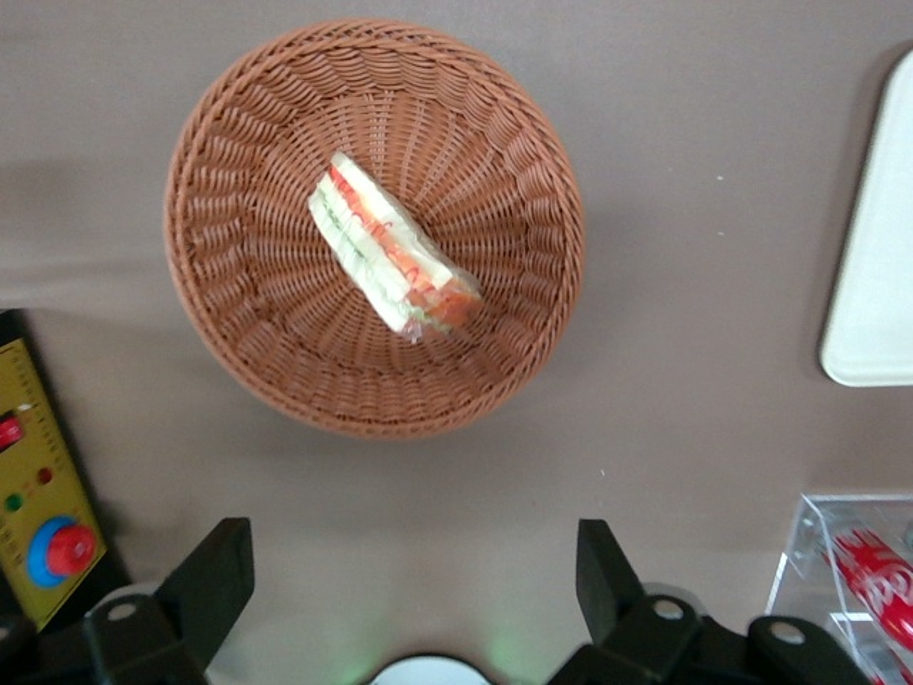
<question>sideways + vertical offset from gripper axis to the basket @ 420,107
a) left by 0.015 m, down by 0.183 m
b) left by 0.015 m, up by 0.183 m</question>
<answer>b</answer>
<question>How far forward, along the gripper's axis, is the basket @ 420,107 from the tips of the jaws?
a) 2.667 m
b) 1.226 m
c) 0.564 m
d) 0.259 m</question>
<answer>d</answer>
